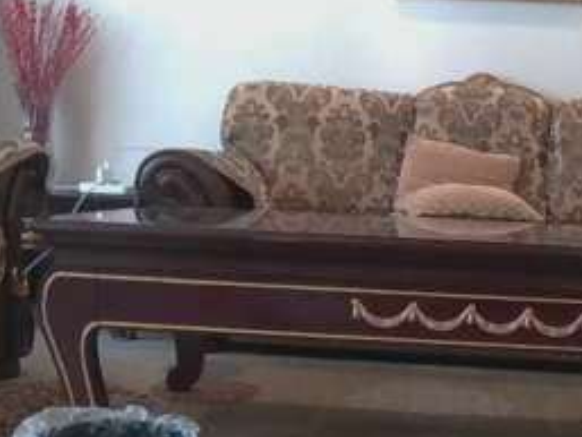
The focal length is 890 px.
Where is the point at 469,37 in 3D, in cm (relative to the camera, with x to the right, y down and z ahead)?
(75.4, -75.7, 374.6)

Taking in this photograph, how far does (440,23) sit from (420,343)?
235.9cm

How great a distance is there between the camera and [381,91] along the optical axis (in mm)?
3598

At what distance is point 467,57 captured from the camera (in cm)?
375.2

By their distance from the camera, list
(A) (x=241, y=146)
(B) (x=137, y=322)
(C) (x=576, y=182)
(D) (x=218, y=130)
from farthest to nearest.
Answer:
1. (D) (x=218, y=130)
2. (A) (x=241, y=146)
3. (C) (x=576, y=182)
4. (B) (x=137, y=322)

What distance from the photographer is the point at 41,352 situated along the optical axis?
2.843 metres

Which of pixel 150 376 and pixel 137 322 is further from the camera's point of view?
pixel 150 376

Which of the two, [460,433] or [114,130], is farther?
[114,130]

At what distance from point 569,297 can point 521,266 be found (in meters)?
0.111

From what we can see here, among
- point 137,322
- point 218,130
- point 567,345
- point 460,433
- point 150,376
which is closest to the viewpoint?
point 567,345

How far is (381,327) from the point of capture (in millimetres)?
1699

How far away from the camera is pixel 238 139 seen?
11.835ft

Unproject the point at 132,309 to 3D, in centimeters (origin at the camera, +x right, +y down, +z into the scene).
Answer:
(-30.5, 18.0, 177.7)

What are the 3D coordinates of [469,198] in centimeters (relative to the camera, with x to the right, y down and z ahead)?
(59.0, -6.7, 289.7)

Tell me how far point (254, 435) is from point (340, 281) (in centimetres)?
59.4

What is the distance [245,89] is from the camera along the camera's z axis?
3639 millimetres

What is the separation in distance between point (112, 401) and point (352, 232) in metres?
1.022

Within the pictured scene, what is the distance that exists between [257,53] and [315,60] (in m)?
0.253

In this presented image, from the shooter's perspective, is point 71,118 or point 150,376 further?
point 71,118

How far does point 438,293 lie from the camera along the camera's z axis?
1.675m

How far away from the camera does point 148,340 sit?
305.8 cm

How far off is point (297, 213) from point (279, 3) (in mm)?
1813

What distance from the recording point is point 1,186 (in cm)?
251.2
